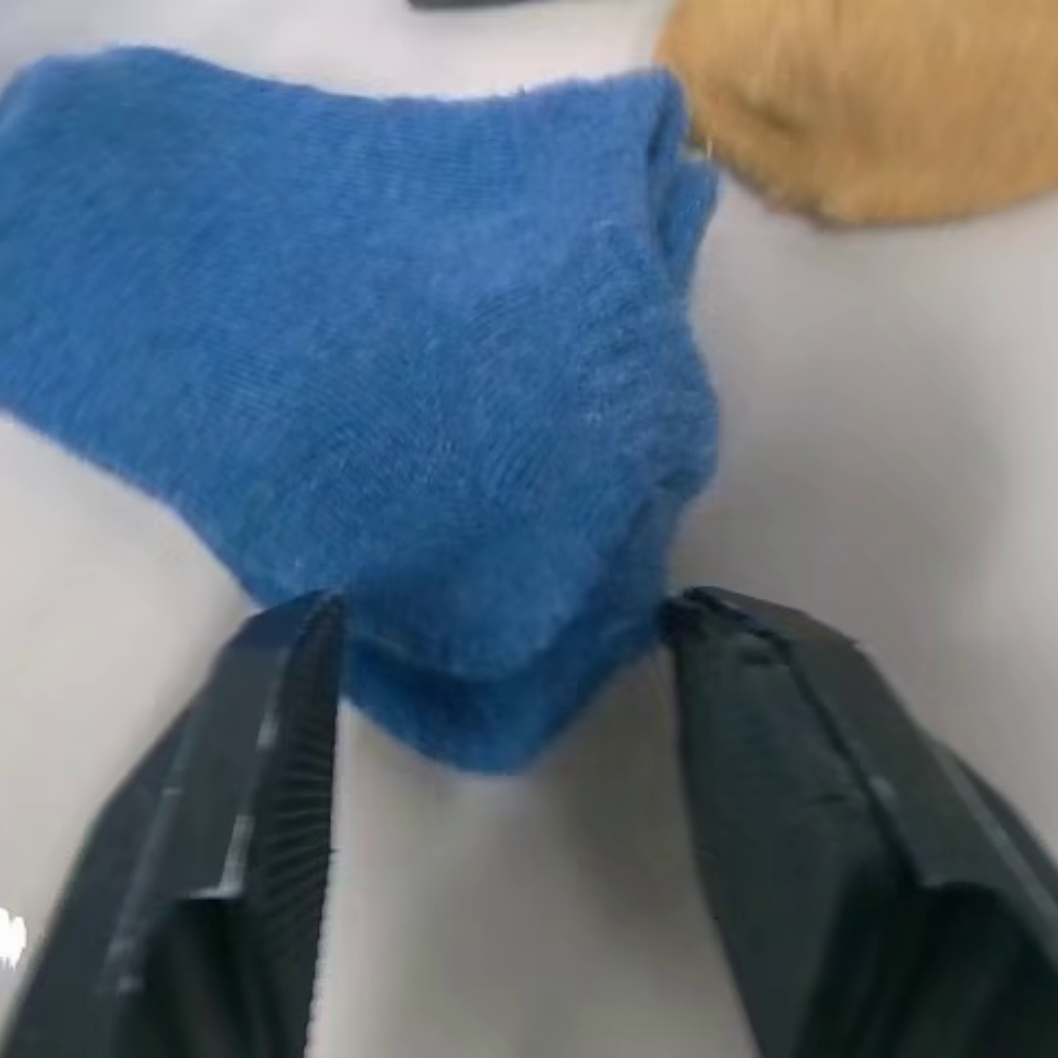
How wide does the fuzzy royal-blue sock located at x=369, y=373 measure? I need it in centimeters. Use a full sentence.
In reality, the fuzzy royal-blue sock located at x=369, y=373 is 8.9 cm wide.
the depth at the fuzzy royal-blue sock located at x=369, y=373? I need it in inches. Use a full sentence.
From the viewpoint of this photo, the fuzzy royal-blue sock located at x=369, y=373 is 4.6 in away.
